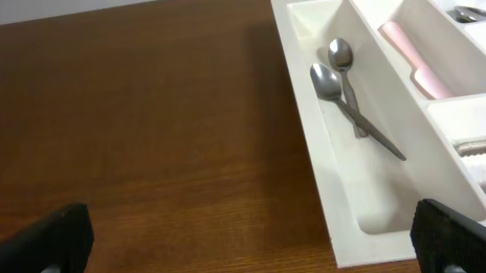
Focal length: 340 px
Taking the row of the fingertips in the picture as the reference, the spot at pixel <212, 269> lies below it.
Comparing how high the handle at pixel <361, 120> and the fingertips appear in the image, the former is higher.
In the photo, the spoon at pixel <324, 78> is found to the right of the gripper.
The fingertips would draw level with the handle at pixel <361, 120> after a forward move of 202 millimetres.
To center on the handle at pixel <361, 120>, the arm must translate right.
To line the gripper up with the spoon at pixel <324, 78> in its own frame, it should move 70 millimetres right and 60 millimetres down.
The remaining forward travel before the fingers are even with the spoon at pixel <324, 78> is 245 millimetres.
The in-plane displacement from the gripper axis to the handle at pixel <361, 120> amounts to 99 millimetres right and 84 millimetres down.
